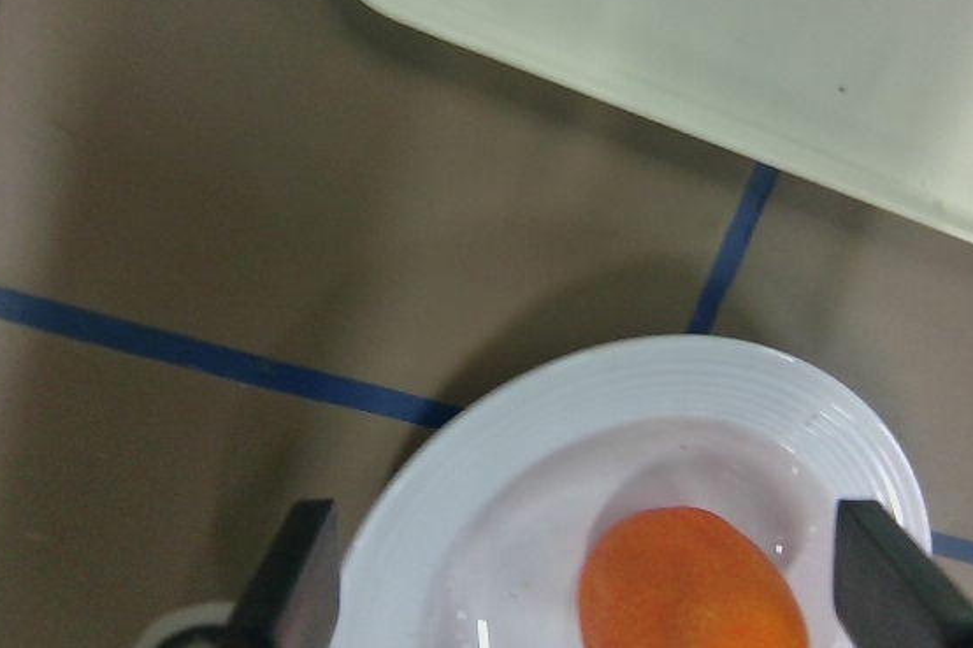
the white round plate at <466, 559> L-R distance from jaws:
1.2 inches left
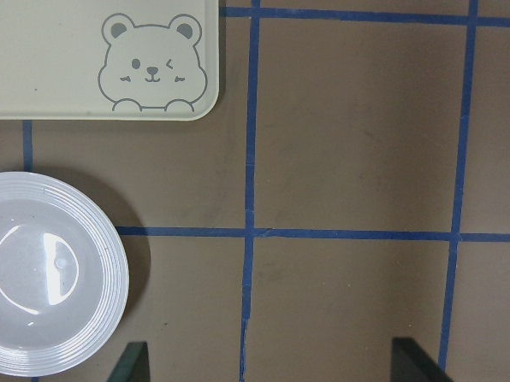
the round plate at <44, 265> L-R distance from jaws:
9.0 inches left
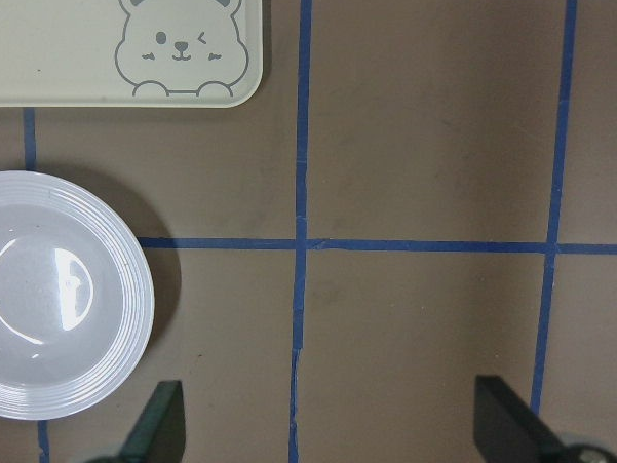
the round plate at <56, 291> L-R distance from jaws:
9.0 inches left
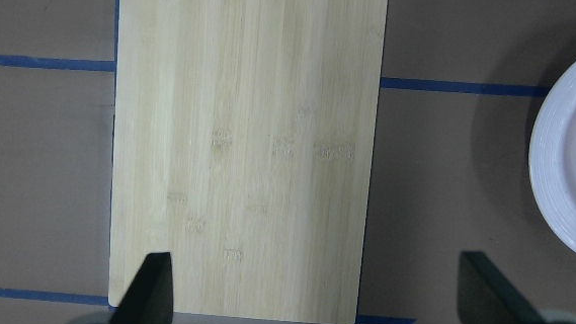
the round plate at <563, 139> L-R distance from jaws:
9.5 inches right
